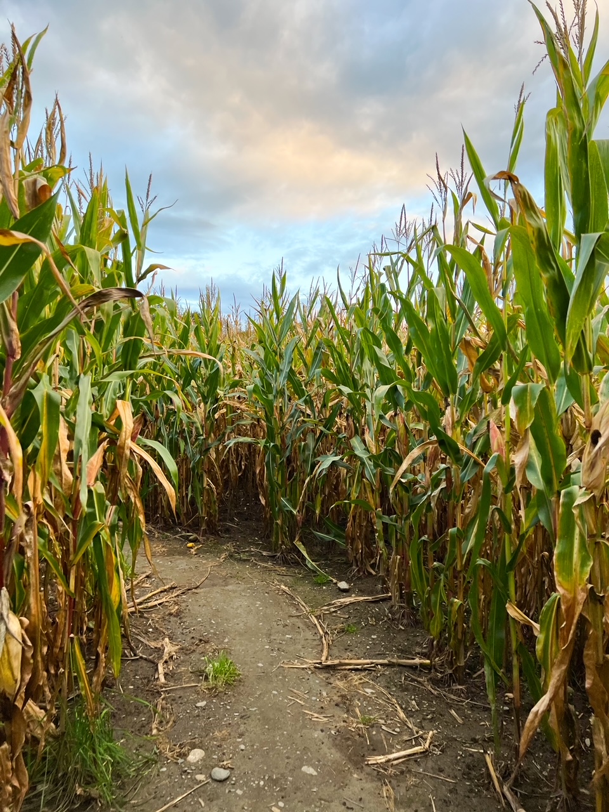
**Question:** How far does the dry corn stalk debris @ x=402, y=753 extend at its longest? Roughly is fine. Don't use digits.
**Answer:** twenty-eight centimetres

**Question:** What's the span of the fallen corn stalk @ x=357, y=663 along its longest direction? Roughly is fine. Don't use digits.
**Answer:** seventy-nine centimetres

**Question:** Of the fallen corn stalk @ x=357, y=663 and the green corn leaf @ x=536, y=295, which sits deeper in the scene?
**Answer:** the fallen corn stalk

